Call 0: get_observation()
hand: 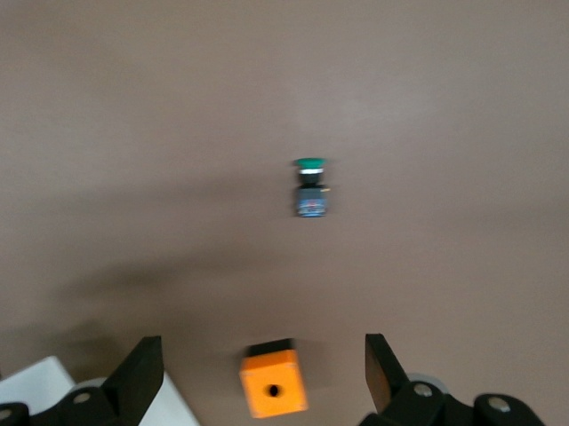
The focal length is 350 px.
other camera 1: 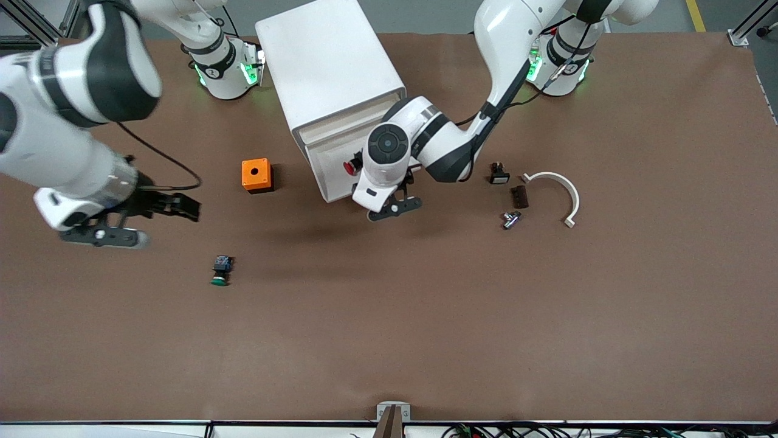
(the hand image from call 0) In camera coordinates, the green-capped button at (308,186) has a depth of 471 mm.
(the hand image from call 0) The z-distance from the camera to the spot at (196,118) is 469 mm.
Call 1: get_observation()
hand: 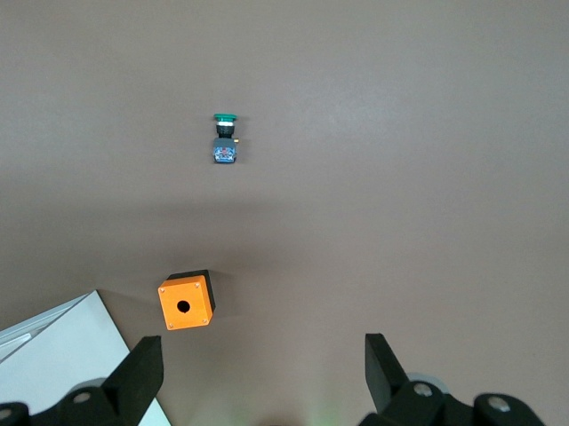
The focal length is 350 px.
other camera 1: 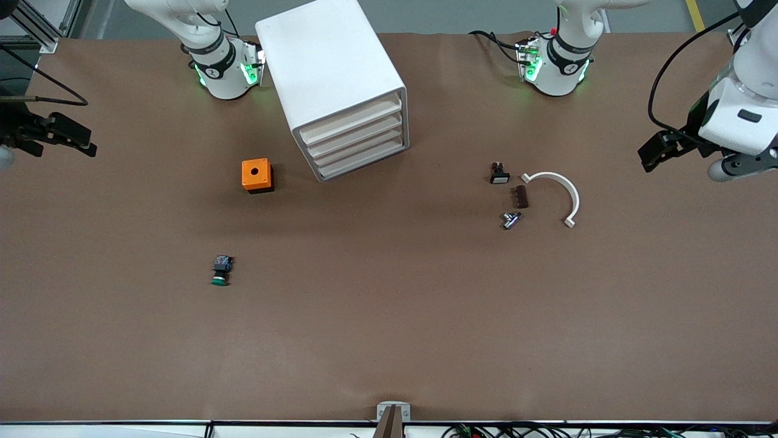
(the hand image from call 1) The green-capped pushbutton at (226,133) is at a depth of 565 mm.
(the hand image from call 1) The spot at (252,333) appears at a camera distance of 657 mm.
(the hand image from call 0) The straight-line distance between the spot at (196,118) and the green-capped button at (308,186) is 179 mm.
